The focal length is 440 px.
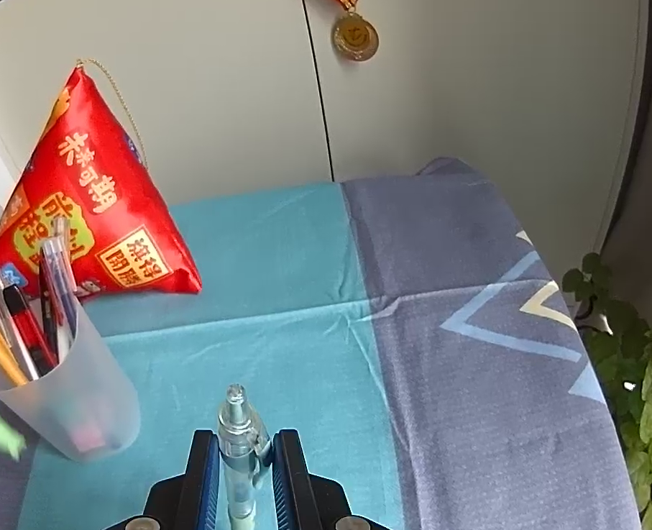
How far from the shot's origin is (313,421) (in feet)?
0.856

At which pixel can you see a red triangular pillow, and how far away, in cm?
(90,211), 29.6 cm

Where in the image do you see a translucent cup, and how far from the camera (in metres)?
[82,404], 0.212 metres

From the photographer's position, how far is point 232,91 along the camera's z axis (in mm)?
584

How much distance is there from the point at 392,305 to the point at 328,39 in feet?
1.311

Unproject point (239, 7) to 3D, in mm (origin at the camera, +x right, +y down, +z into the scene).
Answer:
(-95, -341, 504)

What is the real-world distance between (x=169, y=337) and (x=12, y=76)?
0.535 metres

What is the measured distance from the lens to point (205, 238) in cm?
41.1

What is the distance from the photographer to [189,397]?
0.279m

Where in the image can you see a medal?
(356, 34)

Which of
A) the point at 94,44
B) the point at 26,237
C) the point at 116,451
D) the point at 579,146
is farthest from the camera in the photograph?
the point at 579,146

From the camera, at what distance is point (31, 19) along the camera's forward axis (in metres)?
0.461

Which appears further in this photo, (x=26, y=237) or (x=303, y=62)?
(x=303, y=62)

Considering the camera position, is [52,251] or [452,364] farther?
[452,364]

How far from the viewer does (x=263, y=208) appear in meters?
0.437

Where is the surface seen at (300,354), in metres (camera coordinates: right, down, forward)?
(-0.017, 0.061, 0.299)

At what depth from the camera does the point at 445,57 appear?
22.01 inches

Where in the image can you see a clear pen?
(238, 423)

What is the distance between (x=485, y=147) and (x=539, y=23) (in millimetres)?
222

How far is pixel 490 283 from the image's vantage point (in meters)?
0.331

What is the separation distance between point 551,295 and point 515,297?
0.107 feet
